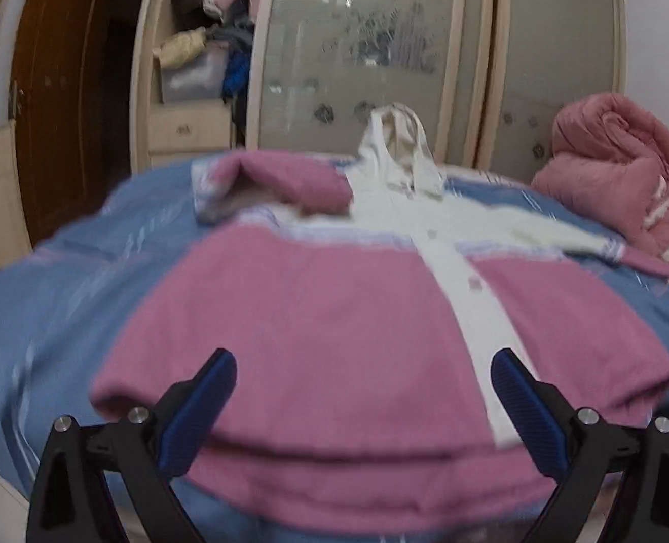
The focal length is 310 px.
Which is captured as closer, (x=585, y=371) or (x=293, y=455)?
(x=293, y=455)

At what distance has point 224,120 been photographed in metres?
1.126

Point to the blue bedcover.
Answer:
(47, 304)

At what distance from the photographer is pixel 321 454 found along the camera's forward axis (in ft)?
0.492

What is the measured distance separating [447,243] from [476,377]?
24.0cm

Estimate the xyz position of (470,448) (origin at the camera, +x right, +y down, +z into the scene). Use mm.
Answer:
(84, 115, 163)

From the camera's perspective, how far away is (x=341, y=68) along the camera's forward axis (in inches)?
39.06

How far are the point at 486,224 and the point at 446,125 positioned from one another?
77.8 centimetres

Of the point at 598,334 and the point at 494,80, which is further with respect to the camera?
the point at 494,80

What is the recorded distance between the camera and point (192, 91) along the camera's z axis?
1.075 meters

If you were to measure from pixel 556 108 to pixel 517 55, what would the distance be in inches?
12.18

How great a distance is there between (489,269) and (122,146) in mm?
2500

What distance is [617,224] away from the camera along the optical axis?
59.6cm

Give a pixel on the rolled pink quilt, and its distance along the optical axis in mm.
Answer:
(620, 167), 612 mm

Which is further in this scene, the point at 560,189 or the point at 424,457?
the point at 560,189

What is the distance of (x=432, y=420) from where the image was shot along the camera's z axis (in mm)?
171

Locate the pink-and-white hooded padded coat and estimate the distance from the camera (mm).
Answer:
(311, 304), 241 mm

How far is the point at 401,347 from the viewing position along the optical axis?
0.210 metres

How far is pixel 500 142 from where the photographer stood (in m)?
1.103

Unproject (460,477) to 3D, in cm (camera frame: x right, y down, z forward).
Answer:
(7.5, 13.2, 15.3)
